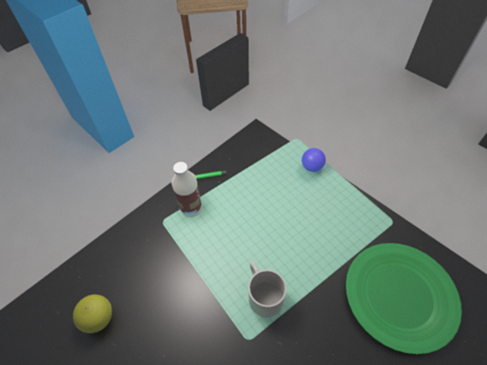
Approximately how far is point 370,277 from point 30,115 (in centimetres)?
235.1

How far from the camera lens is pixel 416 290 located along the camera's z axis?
2.673 ft

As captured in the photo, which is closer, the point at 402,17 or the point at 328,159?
the point at 328,159

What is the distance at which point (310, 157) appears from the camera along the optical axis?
97.2cm

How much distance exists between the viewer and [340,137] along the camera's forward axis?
85.84 inches

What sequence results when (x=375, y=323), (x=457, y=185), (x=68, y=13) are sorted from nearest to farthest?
(x=375, y=323) → (x=68, y=13) → (x=457, y=185)

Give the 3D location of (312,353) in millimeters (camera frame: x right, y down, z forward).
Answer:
(142, 354, 748)

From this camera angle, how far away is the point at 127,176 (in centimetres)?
204.3

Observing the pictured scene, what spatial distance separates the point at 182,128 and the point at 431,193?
1474 mm

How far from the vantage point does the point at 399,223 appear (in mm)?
920

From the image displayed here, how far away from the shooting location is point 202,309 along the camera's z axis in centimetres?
80.5

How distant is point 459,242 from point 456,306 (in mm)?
1149

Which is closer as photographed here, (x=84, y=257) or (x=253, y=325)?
(x=253, y=325)

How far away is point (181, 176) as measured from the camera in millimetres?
819

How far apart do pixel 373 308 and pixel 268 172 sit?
43.5cm

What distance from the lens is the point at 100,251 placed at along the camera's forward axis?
0.89 meters

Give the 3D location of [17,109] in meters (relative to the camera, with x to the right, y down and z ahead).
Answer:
(-1.488, -0.484, 2.388)
